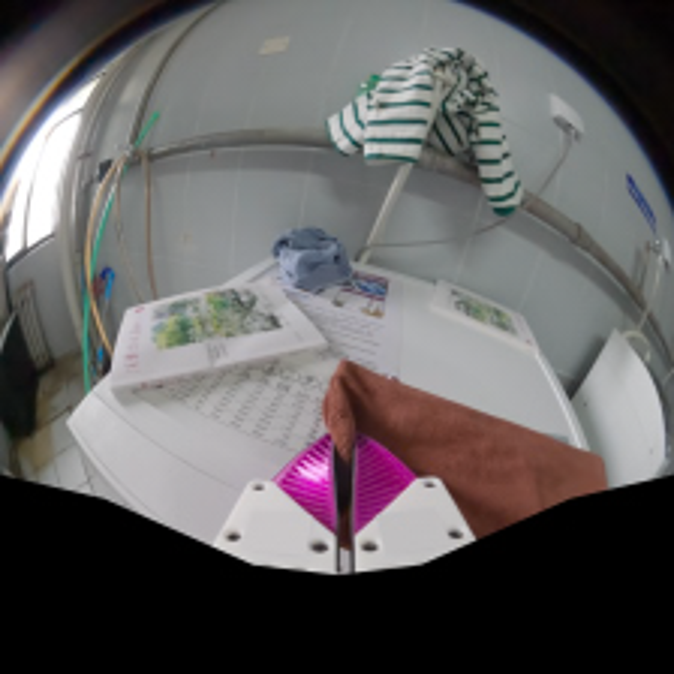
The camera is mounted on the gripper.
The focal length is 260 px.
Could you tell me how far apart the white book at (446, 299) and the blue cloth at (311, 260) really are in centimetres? About 26.8 centimeters.
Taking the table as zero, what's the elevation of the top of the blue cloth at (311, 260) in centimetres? About 5.7 centimeters.
